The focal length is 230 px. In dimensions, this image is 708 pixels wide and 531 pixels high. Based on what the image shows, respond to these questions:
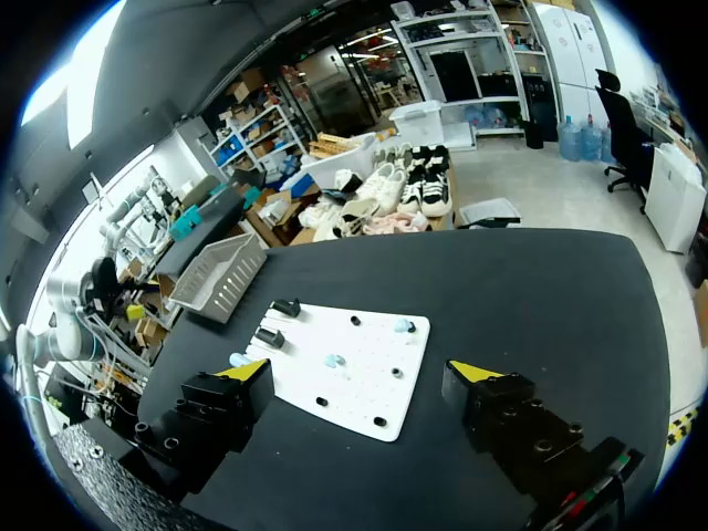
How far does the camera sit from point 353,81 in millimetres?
3150

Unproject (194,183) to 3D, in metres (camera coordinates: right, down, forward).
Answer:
(-3.511, -2.020, 3.763)

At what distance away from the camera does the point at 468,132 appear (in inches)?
46.22

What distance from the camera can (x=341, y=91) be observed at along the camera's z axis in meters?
3.094

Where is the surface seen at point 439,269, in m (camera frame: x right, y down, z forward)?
(0.121, -0.013, 0.336)

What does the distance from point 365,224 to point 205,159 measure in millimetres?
5146

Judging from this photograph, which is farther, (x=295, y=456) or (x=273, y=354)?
(x=273, y=354)

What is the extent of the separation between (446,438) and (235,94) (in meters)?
4.439

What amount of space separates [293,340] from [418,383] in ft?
0.669

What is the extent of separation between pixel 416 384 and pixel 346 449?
0.113 metres

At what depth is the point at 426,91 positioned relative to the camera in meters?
2.147

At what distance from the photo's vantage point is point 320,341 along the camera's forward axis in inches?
12.89

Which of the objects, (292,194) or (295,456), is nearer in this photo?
(295,456)

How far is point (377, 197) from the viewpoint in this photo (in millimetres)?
907

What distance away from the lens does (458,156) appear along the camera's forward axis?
220.5 cm

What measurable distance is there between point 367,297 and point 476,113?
2.987 m

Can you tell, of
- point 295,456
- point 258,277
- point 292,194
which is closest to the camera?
point 295,456

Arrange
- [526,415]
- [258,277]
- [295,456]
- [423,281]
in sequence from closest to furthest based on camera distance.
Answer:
[526,415] < [295,456] < [423,281] < [258,277]

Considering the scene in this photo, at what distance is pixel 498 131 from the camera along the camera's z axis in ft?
6.609

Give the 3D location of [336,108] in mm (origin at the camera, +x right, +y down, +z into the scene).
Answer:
(-377, -2875, 3206)

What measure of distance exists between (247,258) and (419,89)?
10.337ft

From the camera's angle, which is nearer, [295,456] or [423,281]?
[295,456]

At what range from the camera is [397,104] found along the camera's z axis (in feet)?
11.806
